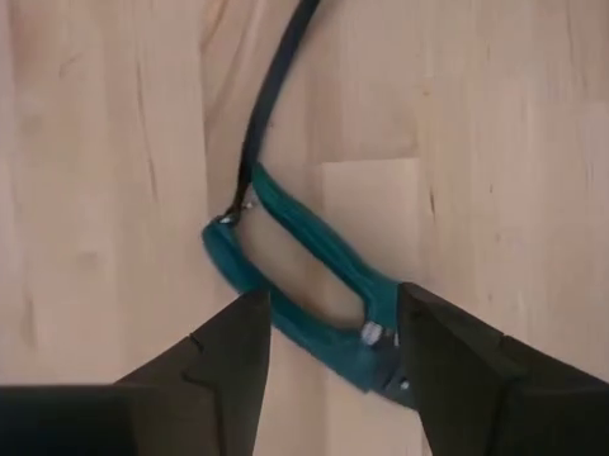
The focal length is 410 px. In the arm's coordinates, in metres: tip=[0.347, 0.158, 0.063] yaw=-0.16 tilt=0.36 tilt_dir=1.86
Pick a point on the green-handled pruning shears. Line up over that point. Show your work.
Green-handled pruning shears: pixel (314, 247)
Going straight down, the gripper lands at: (346, 269)
Gap right in the image ≈ -0.014 m
Gap up in the image ≈ 0.009 m
Image right, in the arm's axes = (cos(yaw), sin(yaw)) = (cos(-0.16), sin(-0.16)) = (0.987, -0.159)
Image up, in the arm's axes = (-sin(yaw), cos(yaw)) = (0.159, 0.987)
Move = gap right × image right + gap up × image up = -0.014 × (0.987, -0.159) + 0.009 × (0.159, 0.987) = (-0.012, 0.011) m
New position = tip + move = (0.347, 0.158) + (-0.012, 0.011) = (0.335, 0.169) m
Length of the move = √((-0.012)² + 0.011²) = 0.016 m
Lined up to begin with (within 0.02 m)? 0.016 < 0.02, so yes
